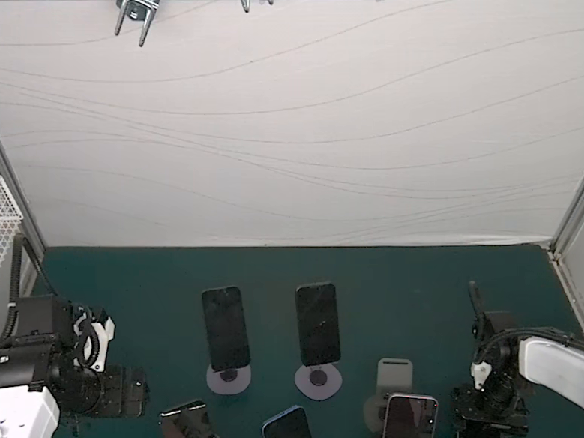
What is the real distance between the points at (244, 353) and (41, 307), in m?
0.420
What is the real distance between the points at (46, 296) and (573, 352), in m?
0.613
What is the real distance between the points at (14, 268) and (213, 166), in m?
0.549
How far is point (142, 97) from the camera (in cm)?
99.6
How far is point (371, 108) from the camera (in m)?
1.007
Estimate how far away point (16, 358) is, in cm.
54.2
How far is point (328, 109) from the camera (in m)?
1.009
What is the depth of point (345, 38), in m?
0.908
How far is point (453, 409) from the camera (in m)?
0.893
